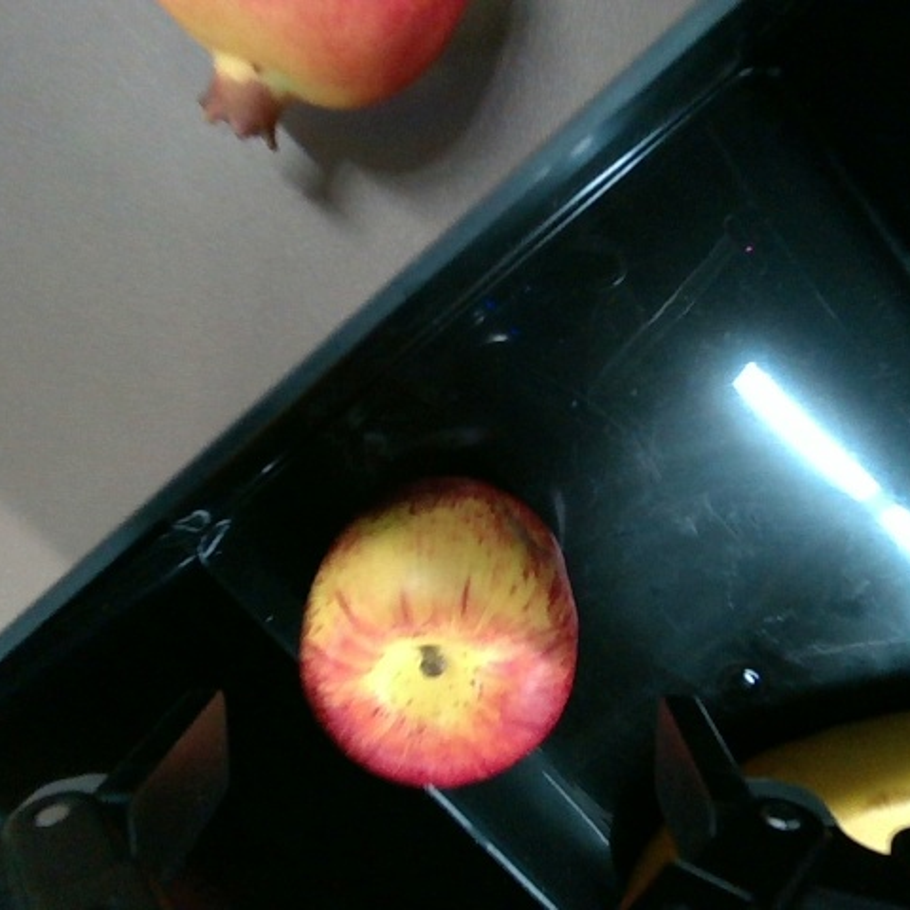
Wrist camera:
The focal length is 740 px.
Q: distance from camera to the red-and-yellow-streaked apple? Answer in centimeters.
A: Depth: 16.0 centimetres.
Q: check: width of the red-and-yellow-streaked apple < 3 centimetres? Yes or no?
A: No.
